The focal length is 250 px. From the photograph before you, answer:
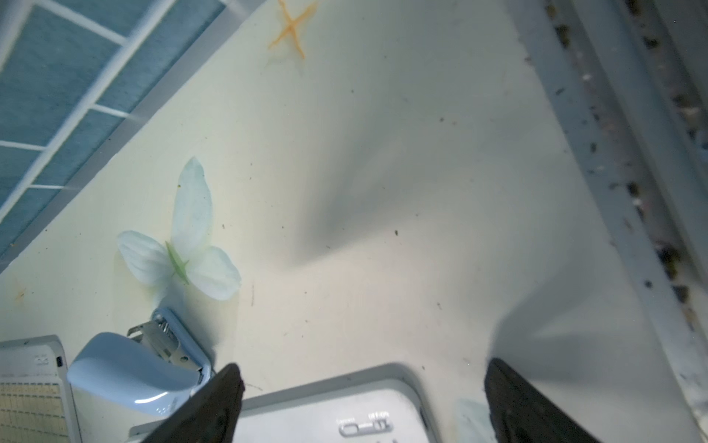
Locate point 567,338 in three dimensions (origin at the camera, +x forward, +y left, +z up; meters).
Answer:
(0.090, -0.076, -0.037)

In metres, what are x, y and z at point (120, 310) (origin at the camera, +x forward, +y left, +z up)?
(0.192, 0.184, -0.059)

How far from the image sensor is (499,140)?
0.10m

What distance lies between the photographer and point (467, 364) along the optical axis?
10.3cm

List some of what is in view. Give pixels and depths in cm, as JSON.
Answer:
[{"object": "light-blue stapler", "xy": [130, 372], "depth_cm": 12.8}]

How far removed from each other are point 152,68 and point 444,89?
0.18m

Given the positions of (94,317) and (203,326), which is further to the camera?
(94,317)

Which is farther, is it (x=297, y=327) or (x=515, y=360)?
(x=297, y=327)

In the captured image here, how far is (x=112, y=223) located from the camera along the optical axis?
191 mm

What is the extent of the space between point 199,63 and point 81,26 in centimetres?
5.0

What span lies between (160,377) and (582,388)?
193 millimetres

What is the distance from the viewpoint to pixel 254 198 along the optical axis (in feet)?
0.46

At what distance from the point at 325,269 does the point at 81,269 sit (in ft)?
0.77

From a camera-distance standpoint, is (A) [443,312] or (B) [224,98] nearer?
(A) [443,312]

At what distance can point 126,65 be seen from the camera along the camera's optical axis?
5.96 inches

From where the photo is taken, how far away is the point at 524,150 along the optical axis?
92mm

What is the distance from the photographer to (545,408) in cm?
6.8

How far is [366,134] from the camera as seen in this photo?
115 mm
